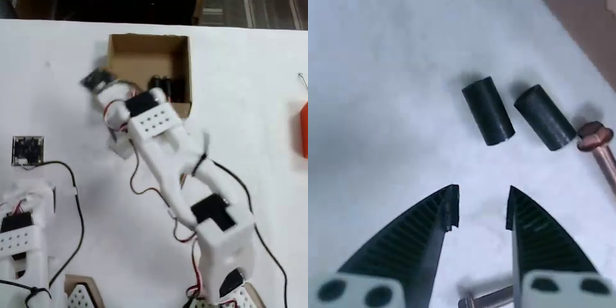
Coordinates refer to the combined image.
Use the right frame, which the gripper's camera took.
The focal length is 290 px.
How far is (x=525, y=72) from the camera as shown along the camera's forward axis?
6.30 inches

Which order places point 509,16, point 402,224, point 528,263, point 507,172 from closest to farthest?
point 528,263
point 402,224
point 509,16
point 507,172

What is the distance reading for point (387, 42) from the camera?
0.159 metres

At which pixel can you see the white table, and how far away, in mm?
(362, 77), 164 mm

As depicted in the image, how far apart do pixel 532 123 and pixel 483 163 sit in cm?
3.9

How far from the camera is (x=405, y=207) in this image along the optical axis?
0.182 metres

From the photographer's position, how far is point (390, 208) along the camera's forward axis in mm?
182

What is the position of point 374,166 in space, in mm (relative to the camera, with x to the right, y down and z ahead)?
(-52, 7, 176)

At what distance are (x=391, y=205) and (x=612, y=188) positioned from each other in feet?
0.435

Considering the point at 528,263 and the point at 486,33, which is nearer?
the point at 528,263

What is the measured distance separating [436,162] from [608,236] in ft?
0.393

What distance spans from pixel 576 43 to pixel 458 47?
0.212 feet

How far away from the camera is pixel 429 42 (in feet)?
0.519

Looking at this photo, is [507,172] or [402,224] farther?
[507,172]

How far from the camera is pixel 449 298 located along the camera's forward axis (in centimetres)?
19.7

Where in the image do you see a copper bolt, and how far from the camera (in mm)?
(610, 173), 159 mm

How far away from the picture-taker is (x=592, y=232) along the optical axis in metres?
0.182

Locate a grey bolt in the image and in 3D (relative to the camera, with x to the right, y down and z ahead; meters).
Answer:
(488, 297), at (0.017, 0.093, 0.188)

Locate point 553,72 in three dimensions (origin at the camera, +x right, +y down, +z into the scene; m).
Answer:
(0.051, -0.045, 0.160)

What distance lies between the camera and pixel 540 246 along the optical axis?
9.2cm
